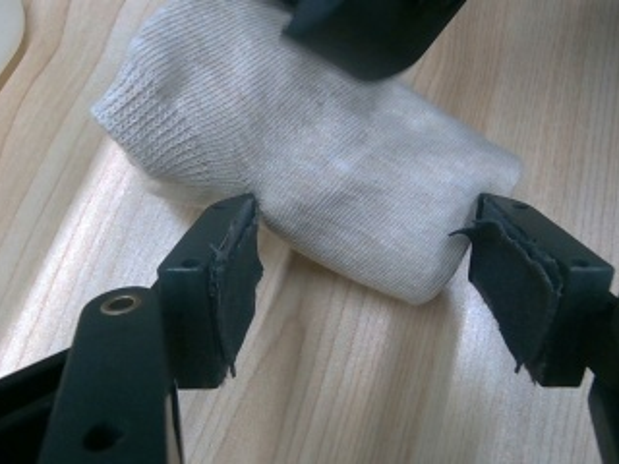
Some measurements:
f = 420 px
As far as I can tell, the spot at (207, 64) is 7.8cm from the camera.
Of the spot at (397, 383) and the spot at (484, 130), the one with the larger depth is the spot at (484, 130).
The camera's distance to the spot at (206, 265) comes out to 6.5cm.
